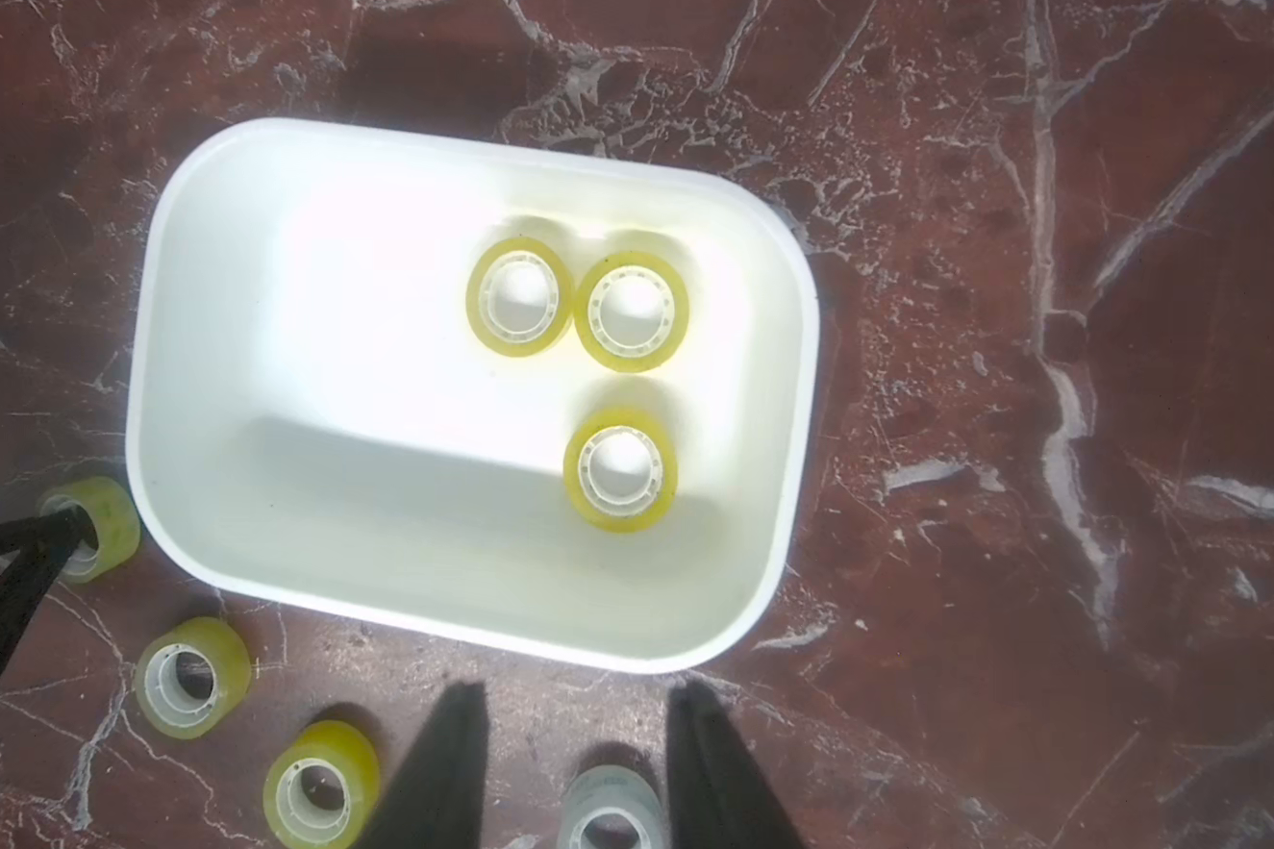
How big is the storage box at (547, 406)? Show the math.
True span ≈ 24.6 cm
Opposite edges: (133, 350), (806, 441)
Span in the image = √((806 − 133)² + (441 − 350)²) = 679 px
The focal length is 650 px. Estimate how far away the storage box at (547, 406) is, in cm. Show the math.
Distance from the camera = focal length × true span ÷ span in the image = 650 × 24.6 ÷ 679 = 23.5 cm
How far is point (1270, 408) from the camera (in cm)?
26.6
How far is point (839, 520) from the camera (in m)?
0.284
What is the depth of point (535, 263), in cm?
27.6
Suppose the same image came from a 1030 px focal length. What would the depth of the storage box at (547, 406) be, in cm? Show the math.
Distance from the camera = focal length × true span ÷ span in the image = 1030 × 24.6 ÷ 679 = 37.3 cm
